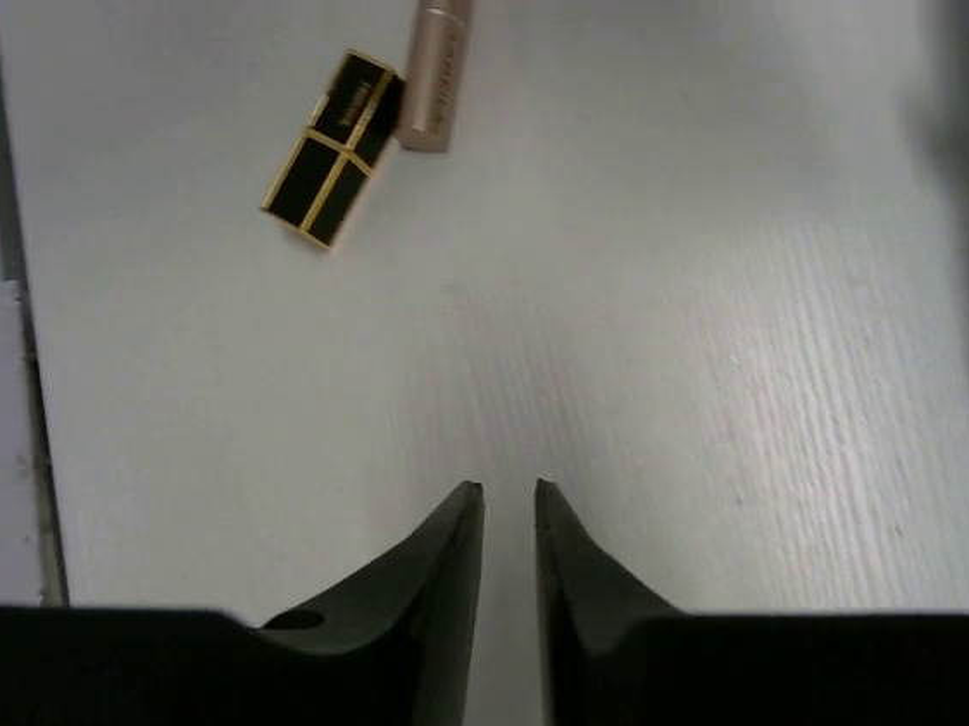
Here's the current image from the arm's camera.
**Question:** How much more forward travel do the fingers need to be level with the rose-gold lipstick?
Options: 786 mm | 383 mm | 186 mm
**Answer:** 186 mm

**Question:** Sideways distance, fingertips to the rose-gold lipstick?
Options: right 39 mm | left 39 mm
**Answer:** left 39 mm

